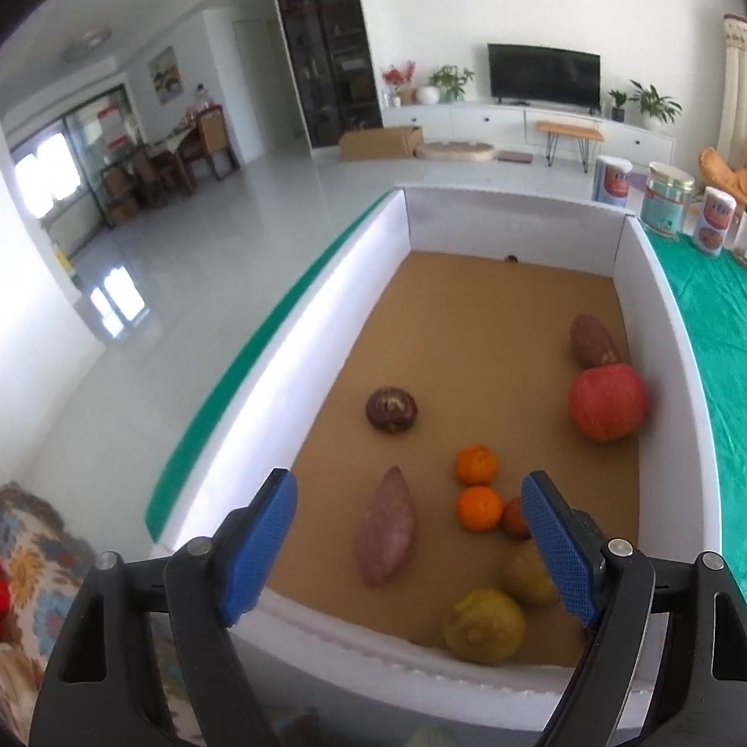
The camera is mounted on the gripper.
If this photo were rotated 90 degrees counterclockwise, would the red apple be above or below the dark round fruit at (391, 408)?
Above

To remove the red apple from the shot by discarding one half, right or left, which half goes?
Right

